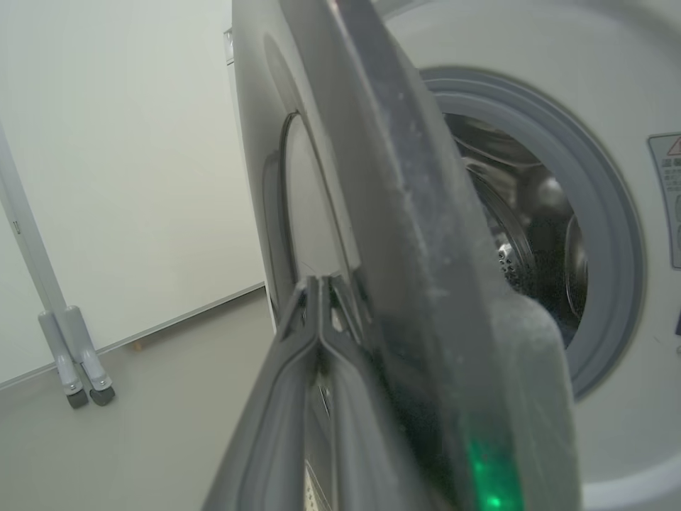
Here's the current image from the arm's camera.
> Report the depth value at the point at 146,394. (in centimetres) Just the number.
93.6
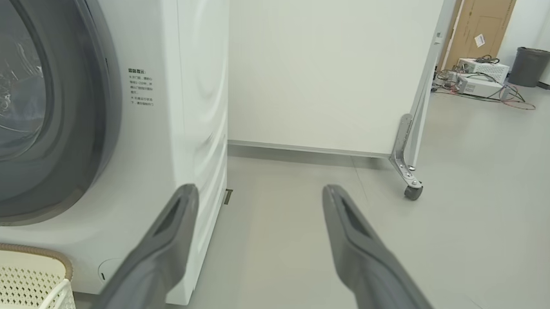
> Report the depth value at the dark bin at 532,65. (in centimetres) Just the number.
297.6
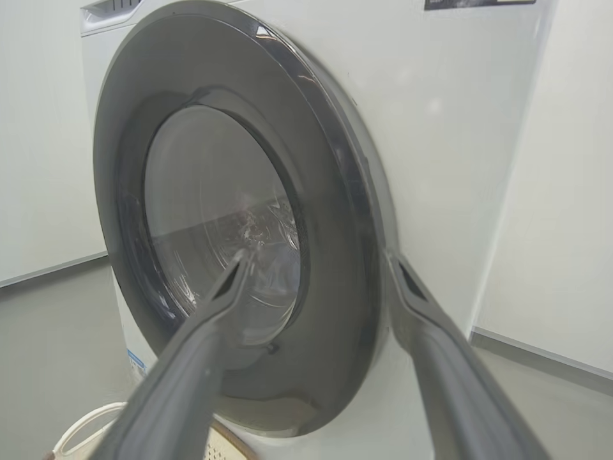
> Report the depth value at the white wall at 601,191. (in centimetres) Just the number.
67.7
